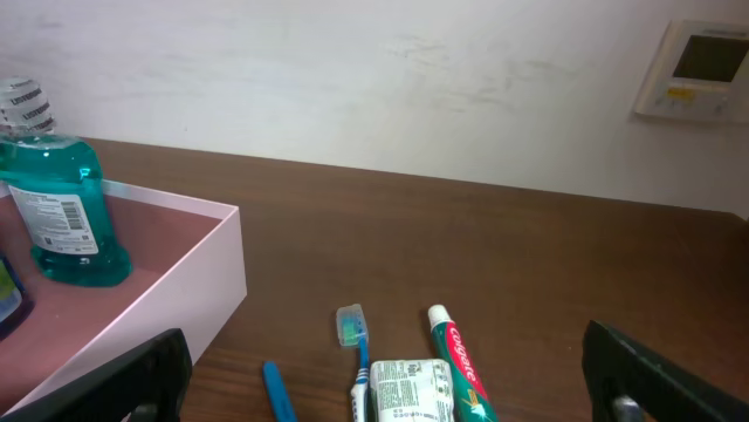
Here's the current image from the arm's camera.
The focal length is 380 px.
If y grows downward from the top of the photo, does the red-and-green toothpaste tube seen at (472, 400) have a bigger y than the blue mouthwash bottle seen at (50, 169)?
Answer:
yes
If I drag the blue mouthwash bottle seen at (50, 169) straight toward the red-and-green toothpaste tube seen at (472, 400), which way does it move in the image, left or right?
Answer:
right
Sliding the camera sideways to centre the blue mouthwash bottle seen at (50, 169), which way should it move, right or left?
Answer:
left
